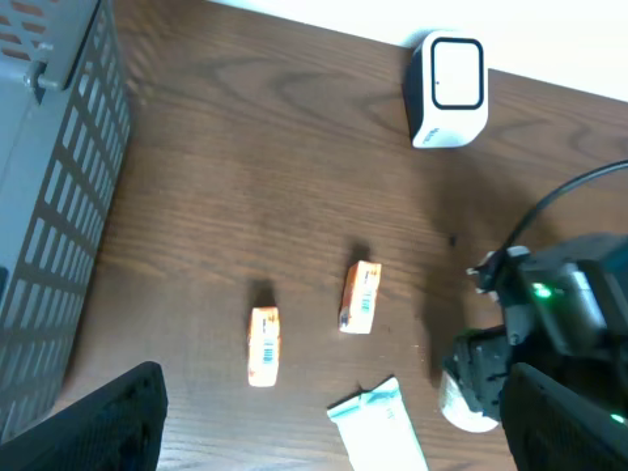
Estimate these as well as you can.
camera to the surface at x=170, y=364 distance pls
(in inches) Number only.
17.4
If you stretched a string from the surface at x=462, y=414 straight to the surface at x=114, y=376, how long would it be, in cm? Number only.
33.7
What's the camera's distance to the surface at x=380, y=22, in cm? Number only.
55.4
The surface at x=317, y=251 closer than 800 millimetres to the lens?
yes
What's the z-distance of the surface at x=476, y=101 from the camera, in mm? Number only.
510
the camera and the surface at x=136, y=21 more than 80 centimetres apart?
no
